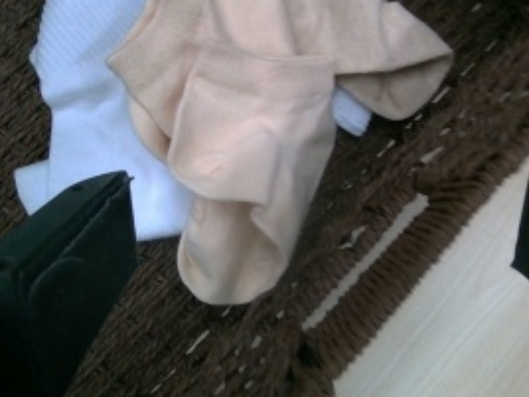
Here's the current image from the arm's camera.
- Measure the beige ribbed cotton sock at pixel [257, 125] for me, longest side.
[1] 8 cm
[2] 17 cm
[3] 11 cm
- [3] 11 cm
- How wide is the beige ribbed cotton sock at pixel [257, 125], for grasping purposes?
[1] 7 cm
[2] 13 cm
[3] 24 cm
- [1] 7 cm
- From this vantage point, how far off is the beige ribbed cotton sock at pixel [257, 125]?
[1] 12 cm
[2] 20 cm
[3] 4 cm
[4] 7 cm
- [2] 20 cm
